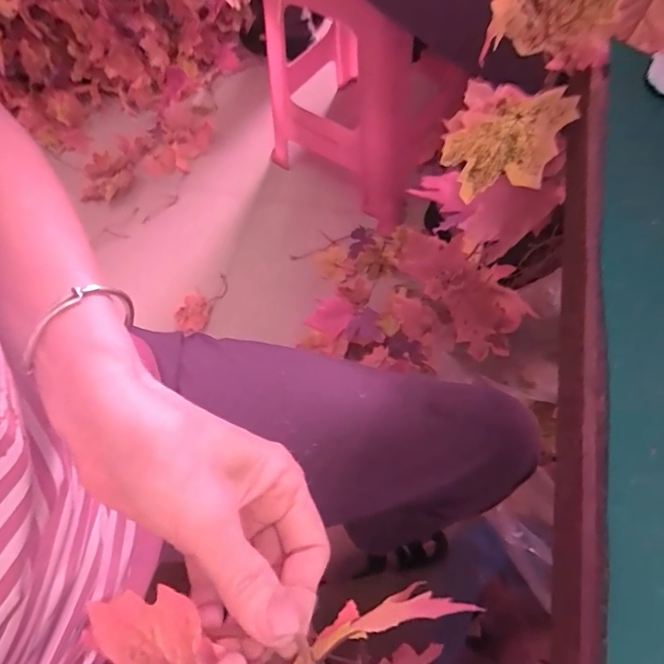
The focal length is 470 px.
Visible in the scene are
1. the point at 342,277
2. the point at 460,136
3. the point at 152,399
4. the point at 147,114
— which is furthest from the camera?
the point at 147,114

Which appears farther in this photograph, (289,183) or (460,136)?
(289,183)

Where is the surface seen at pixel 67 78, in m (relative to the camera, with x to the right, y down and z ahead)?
(-0.734, -0.704, 1.316)

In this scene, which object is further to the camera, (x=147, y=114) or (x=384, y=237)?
(x=147, y=114)

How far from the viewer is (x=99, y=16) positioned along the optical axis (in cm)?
118.9

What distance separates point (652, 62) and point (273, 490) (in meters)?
0.329

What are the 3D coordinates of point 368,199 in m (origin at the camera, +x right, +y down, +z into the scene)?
(0.092, -0.331, 1.182)

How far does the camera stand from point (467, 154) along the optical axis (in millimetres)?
356

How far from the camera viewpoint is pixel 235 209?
1.169 meters

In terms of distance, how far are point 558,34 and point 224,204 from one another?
0.954 meters

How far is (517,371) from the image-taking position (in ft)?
2.545

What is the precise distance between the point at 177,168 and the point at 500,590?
1148 millimetres

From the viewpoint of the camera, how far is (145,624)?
8.32 inches

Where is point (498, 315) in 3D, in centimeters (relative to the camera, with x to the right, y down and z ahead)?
(22.4, -2.3, 63.8)

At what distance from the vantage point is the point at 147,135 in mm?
1273

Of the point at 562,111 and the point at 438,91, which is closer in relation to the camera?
the point at 562,111

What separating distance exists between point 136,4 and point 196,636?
4.700 feet

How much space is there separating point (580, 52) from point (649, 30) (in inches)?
1.52

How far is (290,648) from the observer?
0.628 ft

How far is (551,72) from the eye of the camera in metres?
0.352

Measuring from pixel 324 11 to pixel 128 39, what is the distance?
57.4cm

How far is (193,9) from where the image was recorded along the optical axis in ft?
4.165

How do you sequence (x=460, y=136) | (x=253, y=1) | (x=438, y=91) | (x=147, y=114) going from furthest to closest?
(x=253, y=1) > (x=147, y=114) > (x=438, y=91) > (x=460, y=136)
